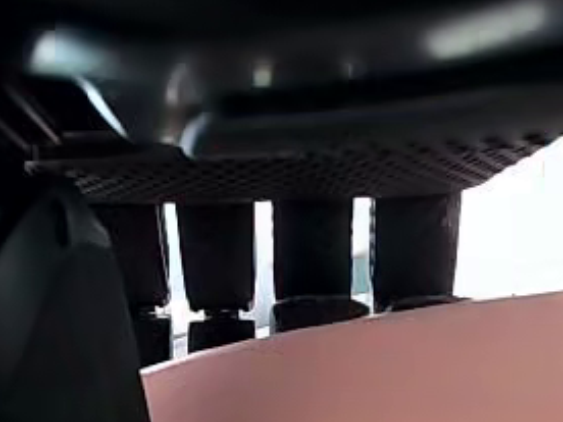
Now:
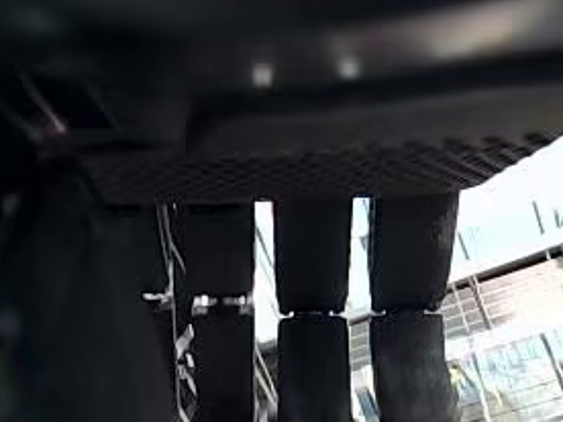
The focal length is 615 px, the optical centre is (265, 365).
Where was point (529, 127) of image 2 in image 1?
on the gripper
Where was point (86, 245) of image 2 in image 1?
on the gripper
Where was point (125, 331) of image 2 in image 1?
on the gripper
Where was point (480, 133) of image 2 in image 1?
on the gripper
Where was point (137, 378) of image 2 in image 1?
on the gripper
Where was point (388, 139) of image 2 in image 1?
on the gripper
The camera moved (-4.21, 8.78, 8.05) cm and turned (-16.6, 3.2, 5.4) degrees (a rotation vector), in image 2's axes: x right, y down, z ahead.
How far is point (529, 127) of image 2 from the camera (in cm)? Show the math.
In image 1: it moves with the camera, so can't triangulate
Depth by eye ~ 6.2 cm
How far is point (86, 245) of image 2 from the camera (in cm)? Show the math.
In image 1: it moves with the camera, so can't triangulate
Depth by eye ~ 6.3 cm
